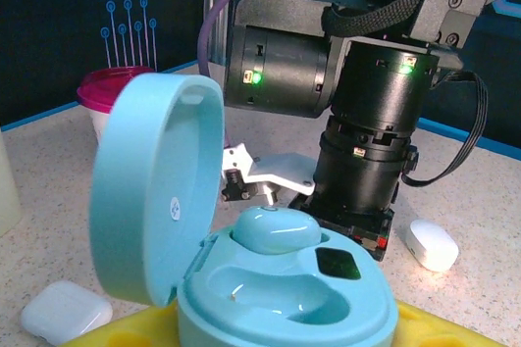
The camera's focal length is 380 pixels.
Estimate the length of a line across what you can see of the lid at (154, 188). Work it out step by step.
Physical size ~ 3.9 cm
Edges: (141, 302), (168, 74)
Size in the image = sqrt((168 - 141)**2 + (302 - 74)**2) = 230 px
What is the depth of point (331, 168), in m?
0.250
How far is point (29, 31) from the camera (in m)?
0.530
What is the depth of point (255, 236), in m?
0.082
